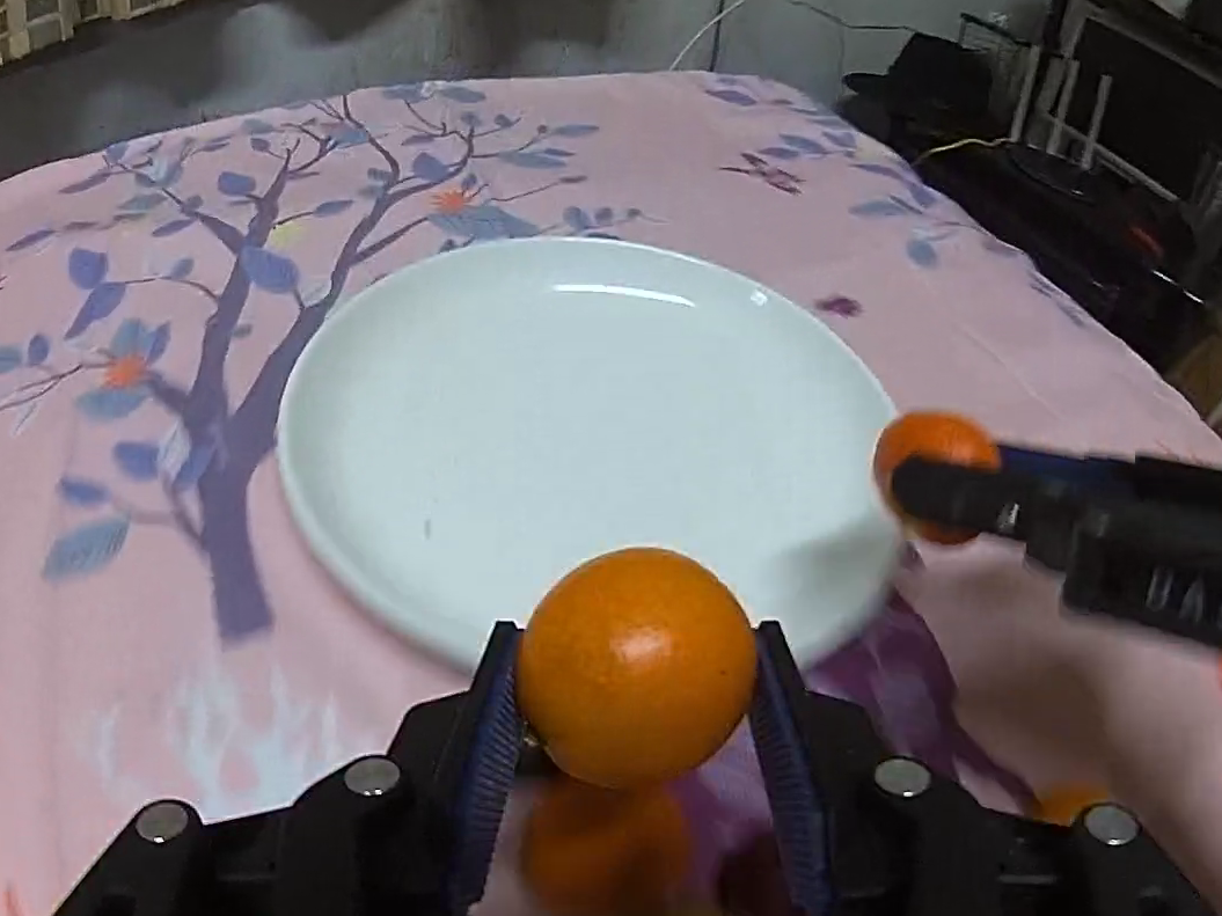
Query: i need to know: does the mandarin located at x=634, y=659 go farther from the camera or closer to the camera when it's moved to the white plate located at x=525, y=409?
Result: farther
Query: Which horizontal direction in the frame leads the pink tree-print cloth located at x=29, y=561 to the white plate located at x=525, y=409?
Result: right
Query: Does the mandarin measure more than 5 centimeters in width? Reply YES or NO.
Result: NO
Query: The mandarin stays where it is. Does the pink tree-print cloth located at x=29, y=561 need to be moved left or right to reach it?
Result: right
